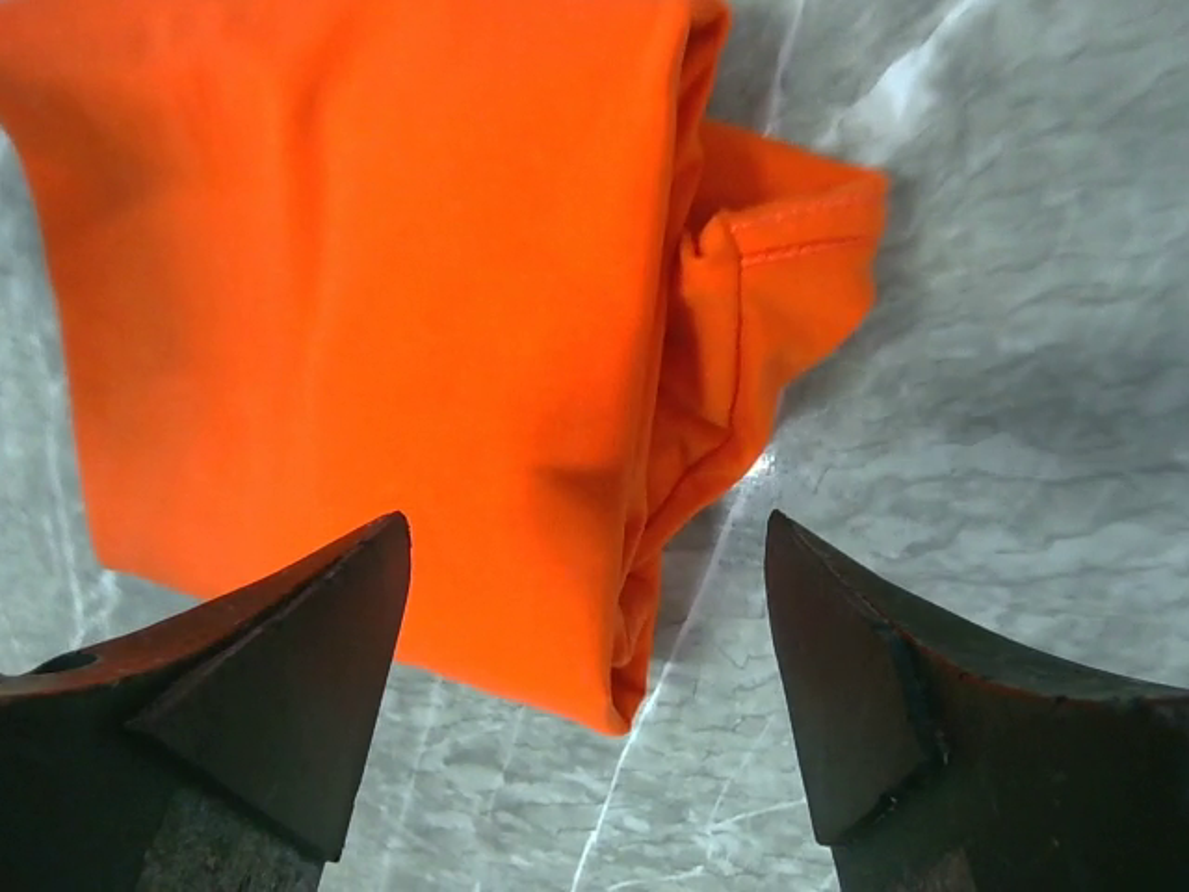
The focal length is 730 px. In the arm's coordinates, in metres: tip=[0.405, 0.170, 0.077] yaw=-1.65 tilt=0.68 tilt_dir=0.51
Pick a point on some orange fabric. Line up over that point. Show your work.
Orange fabric: at (439, 261)
Where the gripper would land: (622, 498)
Error right in the picture ≈ -0.047 m
Error up in the picture ≈ 0.050 m
Picture right, in the arm's axes = (cos(yaw), sin(yaw)) = (cos(-1.65), sin(-1.65)) = (-0.079, -0.997)
Picture up, in the arm's axes = (-sin(yaw), cos(yaw)) = (0.997, -0.079)
Move = error right × picture right + error up × picture up = -0.047 × (-0.079, -0.997) + 0.050 × (0.997, -0.079) = (0.054, 0.043) m
New position = tip + move = (0.405, 0.170) + (0.054, 0.043) = (0.459, 0.213) m
Length of the move = √(0.054² + 0.043²) = 0.069 m
Lined up already (within 0.02 m)? 0.069 ≥ 0.02, so no
